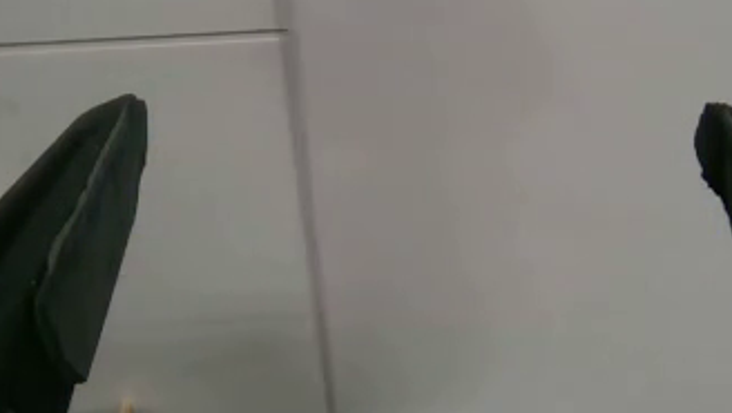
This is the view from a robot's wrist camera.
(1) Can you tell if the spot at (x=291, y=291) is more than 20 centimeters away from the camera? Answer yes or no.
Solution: Yes.
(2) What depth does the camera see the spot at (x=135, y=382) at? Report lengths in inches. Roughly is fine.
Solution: 21 inches.
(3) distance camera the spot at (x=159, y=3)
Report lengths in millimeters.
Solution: 284 millimeters.
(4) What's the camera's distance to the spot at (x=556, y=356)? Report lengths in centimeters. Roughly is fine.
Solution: 53 centimeters.
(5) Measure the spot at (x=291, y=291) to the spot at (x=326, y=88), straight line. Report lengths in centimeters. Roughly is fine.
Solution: 16 centimeters.
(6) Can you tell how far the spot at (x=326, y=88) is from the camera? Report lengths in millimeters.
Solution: 323 millimeters.
